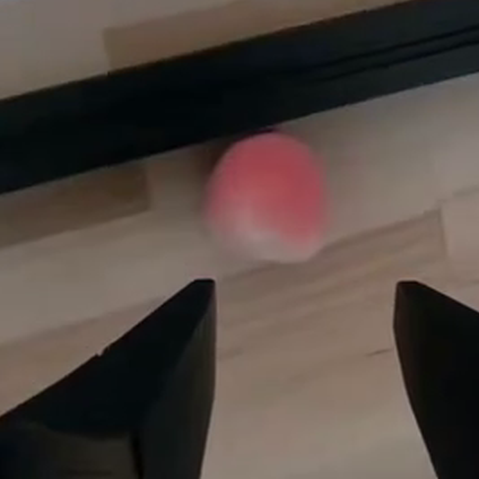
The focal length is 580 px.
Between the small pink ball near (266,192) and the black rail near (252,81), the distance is three centimetres.
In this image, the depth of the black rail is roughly thirteen centimetres.
